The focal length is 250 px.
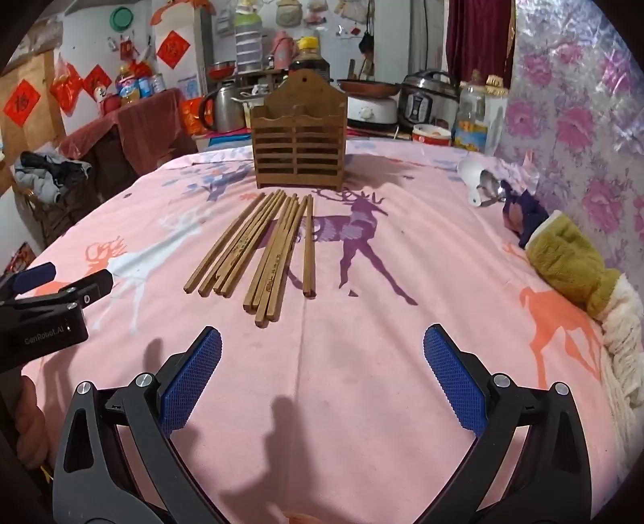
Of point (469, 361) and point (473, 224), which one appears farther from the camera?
point (473, 224)

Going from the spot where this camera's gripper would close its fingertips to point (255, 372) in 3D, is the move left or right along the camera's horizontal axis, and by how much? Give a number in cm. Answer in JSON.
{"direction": "left", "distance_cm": 4.9}

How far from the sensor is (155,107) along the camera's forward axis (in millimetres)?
1346

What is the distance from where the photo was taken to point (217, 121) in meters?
0.929

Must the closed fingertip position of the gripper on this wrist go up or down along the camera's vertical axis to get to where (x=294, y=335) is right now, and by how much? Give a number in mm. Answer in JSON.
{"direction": "down", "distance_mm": 25}

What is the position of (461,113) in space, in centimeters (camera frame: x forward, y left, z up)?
(62.0, -45.5, 47.4)

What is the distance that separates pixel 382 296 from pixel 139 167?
1.917 meters

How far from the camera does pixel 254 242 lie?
0.297 m

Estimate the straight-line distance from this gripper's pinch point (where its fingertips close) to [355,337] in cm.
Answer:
6.7

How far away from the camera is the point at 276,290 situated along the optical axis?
0.758 ft

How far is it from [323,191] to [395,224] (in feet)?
0.455

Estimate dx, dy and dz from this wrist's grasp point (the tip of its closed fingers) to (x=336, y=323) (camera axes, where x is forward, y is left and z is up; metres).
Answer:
(0.069, -0.010, -0.017)

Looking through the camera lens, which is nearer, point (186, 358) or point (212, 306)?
point (186, 358)

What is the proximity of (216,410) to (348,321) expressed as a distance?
125 mm

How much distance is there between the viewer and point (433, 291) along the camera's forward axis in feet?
0.735

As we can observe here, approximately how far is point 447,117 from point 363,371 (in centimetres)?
86.7

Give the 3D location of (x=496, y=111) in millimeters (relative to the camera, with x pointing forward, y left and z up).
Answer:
(490, -504, 424)

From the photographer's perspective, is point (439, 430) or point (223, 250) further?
point (223, 250)

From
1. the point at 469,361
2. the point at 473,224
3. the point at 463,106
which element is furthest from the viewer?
the point at 463,106

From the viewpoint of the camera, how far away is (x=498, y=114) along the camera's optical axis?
49.2 cm

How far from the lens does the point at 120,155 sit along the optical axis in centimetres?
115.5

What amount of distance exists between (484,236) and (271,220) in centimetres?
31.3

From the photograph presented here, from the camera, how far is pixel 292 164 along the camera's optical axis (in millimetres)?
382

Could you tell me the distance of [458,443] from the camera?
10.5 cm

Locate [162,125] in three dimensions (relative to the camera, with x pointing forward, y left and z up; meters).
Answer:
(1.472, 1.285, 1.061)

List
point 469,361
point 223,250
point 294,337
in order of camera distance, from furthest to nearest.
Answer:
point 223,250, point 294,337, point 469,361

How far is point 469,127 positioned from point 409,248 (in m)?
0.651
